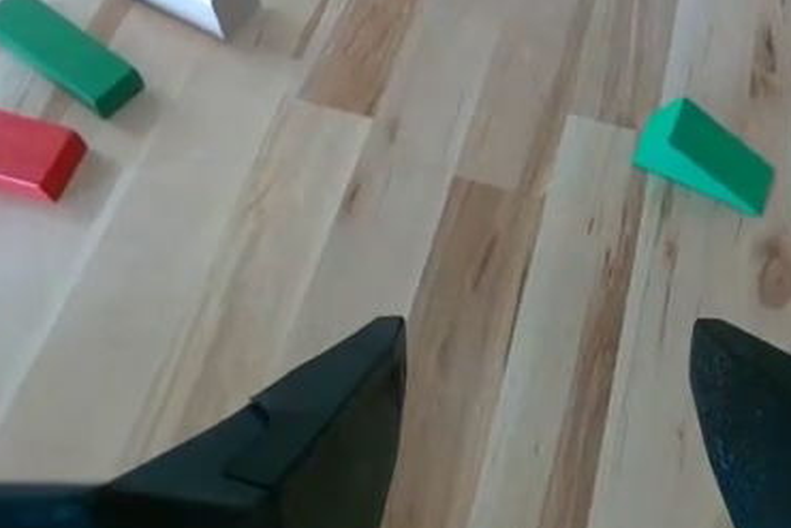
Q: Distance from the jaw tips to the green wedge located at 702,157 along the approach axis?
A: Approximately 21.3cm.
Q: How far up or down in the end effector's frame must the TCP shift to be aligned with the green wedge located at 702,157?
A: The gripper should go 2.0cm down.
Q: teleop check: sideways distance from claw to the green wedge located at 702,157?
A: Approximately 8.3cm right.
